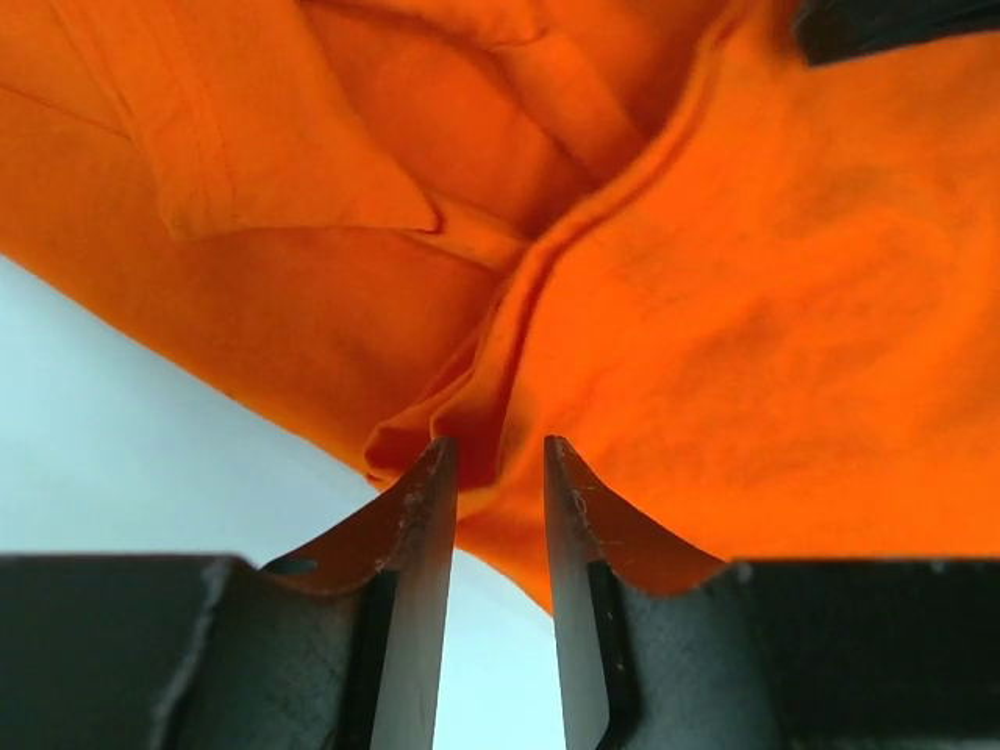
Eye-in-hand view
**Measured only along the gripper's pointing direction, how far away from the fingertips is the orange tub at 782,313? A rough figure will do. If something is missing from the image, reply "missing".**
missing

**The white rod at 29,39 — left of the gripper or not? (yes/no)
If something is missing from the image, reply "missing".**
missing

**From the jaws, how far left or right is the orange cloth at 750,313? A rough figure will do. If something is missing from the image, reply "missing".**
7 centimetres to the right

